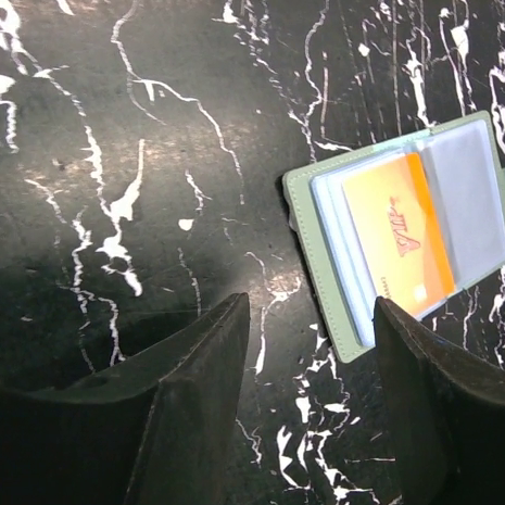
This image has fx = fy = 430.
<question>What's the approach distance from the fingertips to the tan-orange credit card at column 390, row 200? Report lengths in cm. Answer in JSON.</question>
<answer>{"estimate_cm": 8.8}</answer>
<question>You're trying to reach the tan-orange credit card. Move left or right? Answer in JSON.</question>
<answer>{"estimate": "right"}</answer>
